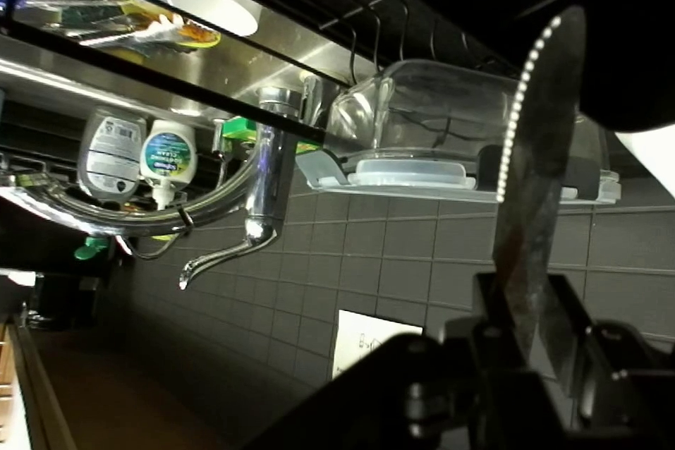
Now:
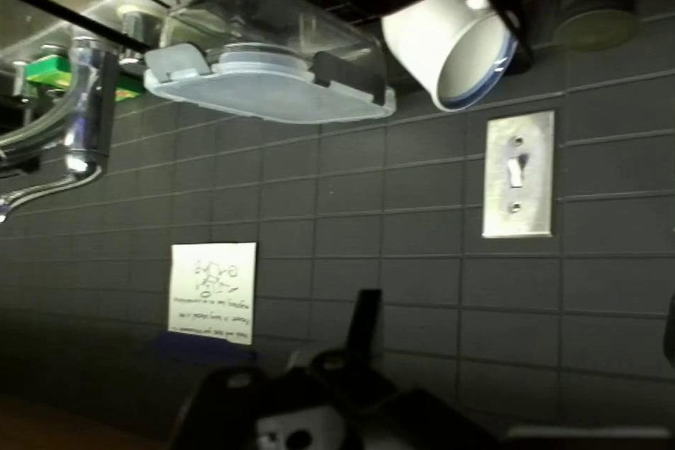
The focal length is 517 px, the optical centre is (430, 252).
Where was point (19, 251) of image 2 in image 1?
[212, 285]
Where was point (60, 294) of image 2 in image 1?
[239, 335]
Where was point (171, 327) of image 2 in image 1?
hidden
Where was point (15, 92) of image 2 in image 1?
[214, 147]
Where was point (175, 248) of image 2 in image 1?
[340, 316]
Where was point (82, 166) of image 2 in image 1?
[258, 232]
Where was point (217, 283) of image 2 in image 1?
hidden
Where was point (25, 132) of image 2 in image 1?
[211, 197]
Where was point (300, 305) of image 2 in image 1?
hidden
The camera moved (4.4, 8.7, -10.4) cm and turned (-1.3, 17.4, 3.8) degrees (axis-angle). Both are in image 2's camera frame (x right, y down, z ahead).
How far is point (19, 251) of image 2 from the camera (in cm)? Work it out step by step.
In image 1: (212, 285)
Lens distortion: small
Corrected for the turn = (212, 285) rotated by (1.3, -17.4, -3.8) degrees = (-4, 302)
Disparity in y = 302 - 251 = 51 px
Pixels from centre = 302 - 252 = 50 px
Depth = (focal length * move down - pixels from centre * move ahead) / disparity = (517 * 8.7 - 50 * (-10.4)) / 51 = (4497.9 - (-520)) / 51 = 5017.9 / 51 = 98.4 cm
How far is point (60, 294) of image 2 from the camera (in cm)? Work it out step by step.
In image 1: (239, 335)
Lens distortion: small
Corrected for the turn = (239, 335) rotated by (1.3, -17.4, -3.8) degrees = (39, 357)
Disparity in y = 357 - 294 = 63 px
Pixels from centre = 357 - 252 = 105 px
Depth = (focal length * move down - pixels from centre * move ahead) / disparity = (517 * 8.7 - 105 * (-10.4)) / 63 = (4497.9 - (-1092)) / 63 = 5589.9 / 63 = 88.7 cm
